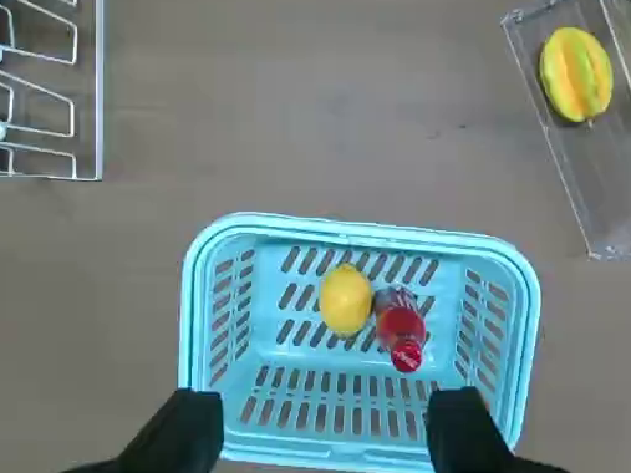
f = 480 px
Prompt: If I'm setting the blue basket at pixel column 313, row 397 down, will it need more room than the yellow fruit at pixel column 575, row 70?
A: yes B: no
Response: A: yes

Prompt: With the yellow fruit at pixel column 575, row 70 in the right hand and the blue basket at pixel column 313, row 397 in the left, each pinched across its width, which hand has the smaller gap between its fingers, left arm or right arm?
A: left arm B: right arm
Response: B: right arm

